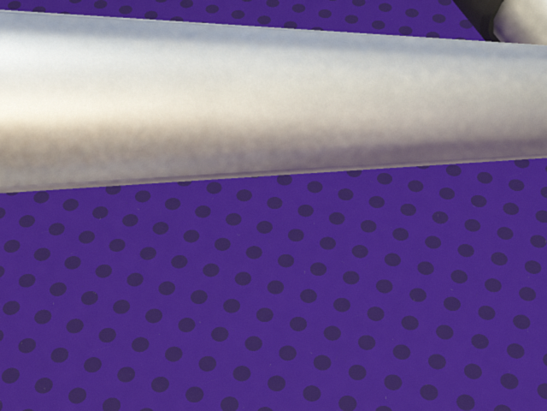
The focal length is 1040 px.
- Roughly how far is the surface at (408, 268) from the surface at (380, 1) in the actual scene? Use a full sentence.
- A string stretched from the surface at (408, 268) to the surface at (380, 1) would measure 24.6 in.
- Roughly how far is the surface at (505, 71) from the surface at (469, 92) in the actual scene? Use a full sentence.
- A string stretched from the surface at (505, 71) to the surface at (469, 92) would measure 1.1 in.
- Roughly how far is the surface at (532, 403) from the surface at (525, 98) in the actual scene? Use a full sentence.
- A string stretched from the surface at (532, 403) to the surface at (525, 98) would measure 44.2 in.
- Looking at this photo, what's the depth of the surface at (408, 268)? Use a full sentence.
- The camera sees the surface at (408, 268) at a depth of 62.7 in.
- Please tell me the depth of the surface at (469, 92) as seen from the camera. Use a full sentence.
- The camera sees the surface at (469, 92) at a depth of 14.8 in.
